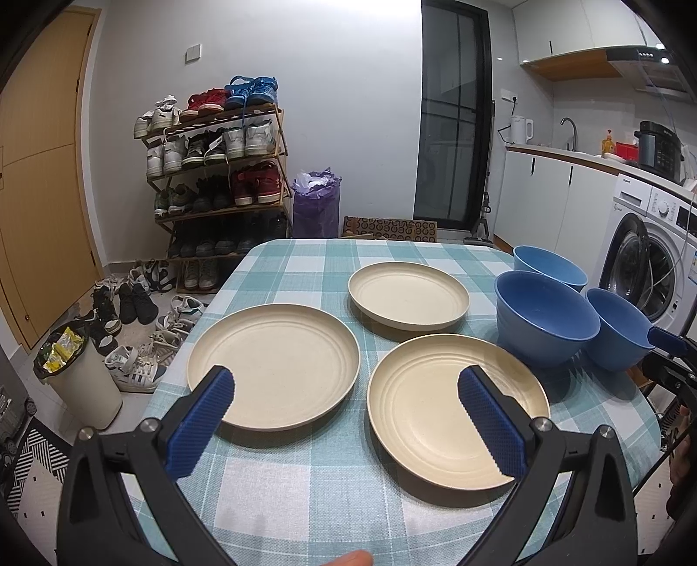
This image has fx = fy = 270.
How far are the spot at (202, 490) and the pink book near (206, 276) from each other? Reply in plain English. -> I can't answer that: there isn't a pink book in the photo.
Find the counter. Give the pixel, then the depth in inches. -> (305, 492), 6.7 inches
